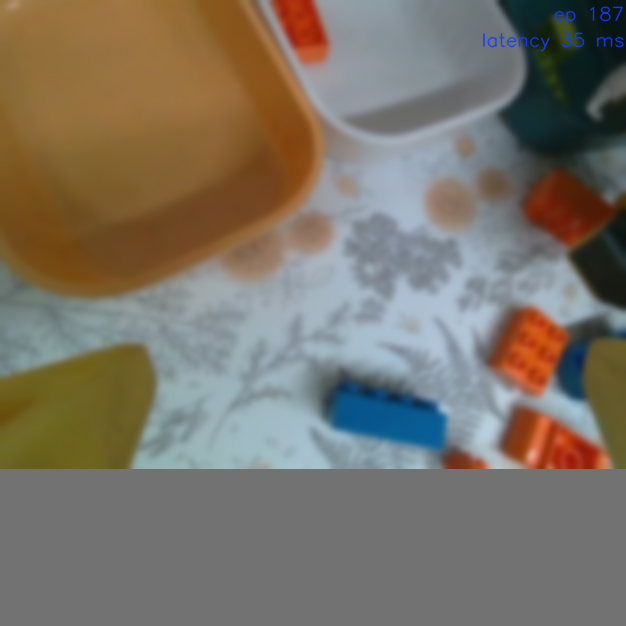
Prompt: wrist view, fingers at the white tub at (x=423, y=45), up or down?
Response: Up.

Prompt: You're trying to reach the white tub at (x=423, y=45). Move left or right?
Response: Right.

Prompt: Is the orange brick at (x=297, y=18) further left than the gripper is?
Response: Yes.

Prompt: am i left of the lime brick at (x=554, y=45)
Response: Yes.

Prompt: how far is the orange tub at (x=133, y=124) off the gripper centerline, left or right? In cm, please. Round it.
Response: Left by 15 cm.

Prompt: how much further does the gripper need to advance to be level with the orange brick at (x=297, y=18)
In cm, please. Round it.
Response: 28 cm.

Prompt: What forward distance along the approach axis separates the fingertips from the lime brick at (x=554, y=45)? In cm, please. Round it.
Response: 32 cm.

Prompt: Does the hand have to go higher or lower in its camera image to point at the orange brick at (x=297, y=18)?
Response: Up.

